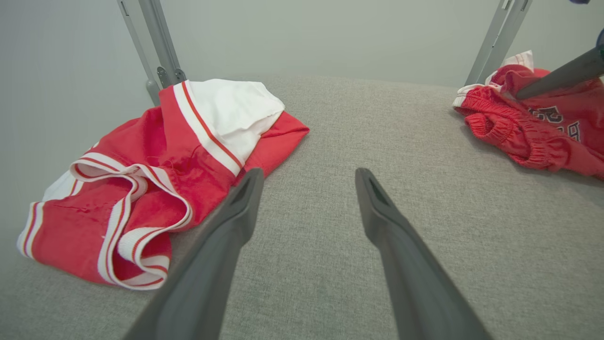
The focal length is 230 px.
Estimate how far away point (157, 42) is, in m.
0.77
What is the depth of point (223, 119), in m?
0.23
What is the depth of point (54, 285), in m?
0.17
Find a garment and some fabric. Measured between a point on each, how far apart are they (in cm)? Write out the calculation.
Garment: pixel (143, 187), depth ≈ 18.4 cm
Fabric: pixel (506, 218), depth ≈ 19.3 cm
Offset in the image plane ≈ 30.6 cm
Depth offset = 19.3 − 18.4 = 0.9 cm
Distance = √(offset in the image plane² + depth offset²) = √(30.6² + 0.9²) = 30.6 cm
